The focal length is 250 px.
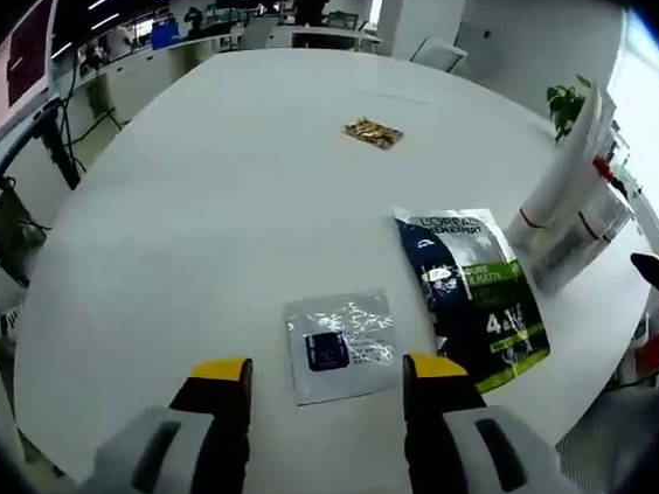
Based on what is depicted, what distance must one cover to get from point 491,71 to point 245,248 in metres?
3.465

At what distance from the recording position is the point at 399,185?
23.3 centimetres

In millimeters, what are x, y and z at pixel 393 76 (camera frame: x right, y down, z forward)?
(173, -459, 534)

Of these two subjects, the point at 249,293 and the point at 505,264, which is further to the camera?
the point at 505,264

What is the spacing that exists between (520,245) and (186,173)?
0.357m

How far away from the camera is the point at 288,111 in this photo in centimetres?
31.6

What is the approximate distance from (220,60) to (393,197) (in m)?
0.812

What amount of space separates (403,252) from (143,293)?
0.199m

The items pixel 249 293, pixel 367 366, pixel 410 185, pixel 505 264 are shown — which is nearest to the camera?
pixel 367 366

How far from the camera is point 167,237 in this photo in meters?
0.170

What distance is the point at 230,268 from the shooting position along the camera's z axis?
0.162 metres

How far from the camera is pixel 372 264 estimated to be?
0.175 metres

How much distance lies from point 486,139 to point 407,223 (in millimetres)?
332

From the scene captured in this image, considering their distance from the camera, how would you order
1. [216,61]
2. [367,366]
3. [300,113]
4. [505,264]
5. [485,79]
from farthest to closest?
[485,79] > [216,61] > [300,113] > [505,264] > [367,366]

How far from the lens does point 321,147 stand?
260 mm

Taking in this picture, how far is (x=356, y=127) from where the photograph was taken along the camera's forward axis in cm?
29.8

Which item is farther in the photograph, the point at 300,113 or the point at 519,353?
the point at 300,113

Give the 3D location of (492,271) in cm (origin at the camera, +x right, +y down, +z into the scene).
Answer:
(13.8, 2.1, 17.5)

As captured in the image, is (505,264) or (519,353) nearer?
(519,353)

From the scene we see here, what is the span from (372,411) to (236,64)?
0.792 m

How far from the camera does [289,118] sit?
301 millimetres

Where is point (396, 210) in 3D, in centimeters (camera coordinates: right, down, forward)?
(5.9, -3.2, 20.8)

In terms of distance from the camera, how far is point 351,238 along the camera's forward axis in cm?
18.7
